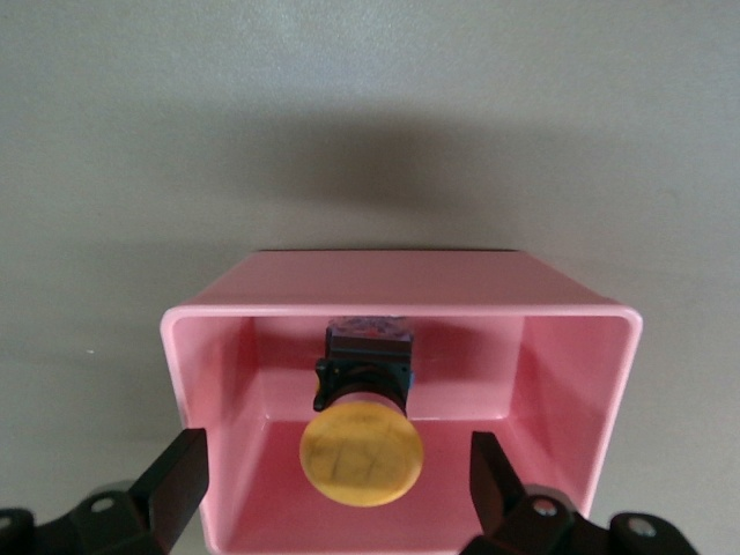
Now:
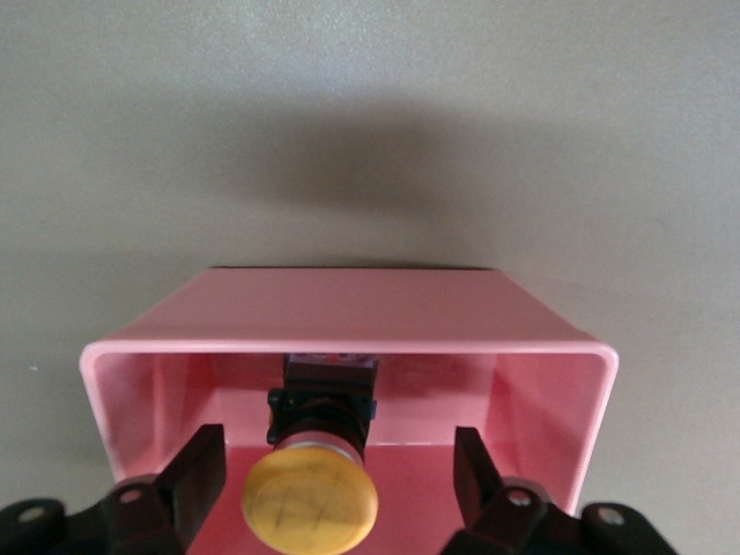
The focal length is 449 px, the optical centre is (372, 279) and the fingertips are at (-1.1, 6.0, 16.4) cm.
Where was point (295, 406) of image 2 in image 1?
[340, 374]
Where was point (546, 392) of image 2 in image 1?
[571, 360]
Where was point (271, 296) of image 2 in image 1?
[314, 272]
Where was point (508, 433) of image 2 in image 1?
[533, 405]
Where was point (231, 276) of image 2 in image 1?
[276, 257]
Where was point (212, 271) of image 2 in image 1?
[257, 253]
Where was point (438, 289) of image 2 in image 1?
[467, 266]
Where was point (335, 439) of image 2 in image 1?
[382, 398]
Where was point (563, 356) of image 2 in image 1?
[588, 320]
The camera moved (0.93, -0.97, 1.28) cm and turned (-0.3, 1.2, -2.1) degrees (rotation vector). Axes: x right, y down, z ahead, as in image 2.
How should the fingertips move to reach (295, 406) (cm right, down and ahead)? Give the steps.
In image 1: (340, 374)
Lens distortion: small
With the camera's turn undone = (340, 374) rotated by (0.3, -1.2, 2.1) degrees = (327, 370)
Disparity in y = 370 - 406 = -36 px
Pixels from centre = 370 - 279 = 91 px
Depth = (focal length × move down - pixels from centre × move ahead) / disparity = (449 × (-0.97) - 91 × 1.28) / (-36) = (-435.53 - 116.48) / (-36) = -552.01 / (-36) = 15.3 cm
Right of the camera = (x - centre x) × depth / focal length = (295 - 372) × 15.3 / 449 = -2.6 cm
Down from the camera = (y - centre y) × depth / focal length = (406 - 279) × 15.3 / 449 = 4.3 cm
Offset = (right, down, depth) - fingertips = (-2.6, 4.3, 15.3) - (-1.1, 6.0, 16.4) = (-1.5, -1.7, -1.1) cm
If I closed now, would that point be between the fingertips? maybe
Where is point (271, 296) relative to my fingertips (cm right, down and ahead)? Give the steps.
In image 1: (314, 272)
Lens distortion: small
With the camera's turn undone = (314, 272) rotated by (0.3, -1.2, 2.1) degrees = (305, 267)
Disparity in x = 305 - 271 = 34 px
Pixels from centre = 305 - 372 = -67 px
Depth = (focal length × move right - pixels from centre × move ahead) / disparity = (449 × 0.93 - (-67) × 1.28) / 34 = (417.57 - (-85.76)) / 34 = 503.33 / 34 = 14.8 cm
Right of the camera = (x - centre x) × depth / focal length = (271 - 372) × 14.8 / 449 = -3.3 cm
Down from the camera = (y - centre y) × depth / focal length = (296 - 279) × 14.8 / 449 = 0.6 cm
Offset = (right, down, depth) - fingertips = (-3.3, 0.6, 14.8) - (-1.1, 6.0, 16.4) = (-2.2, -5.4, -1.6) cm
If I closed now, would that point be between the fingertips? no
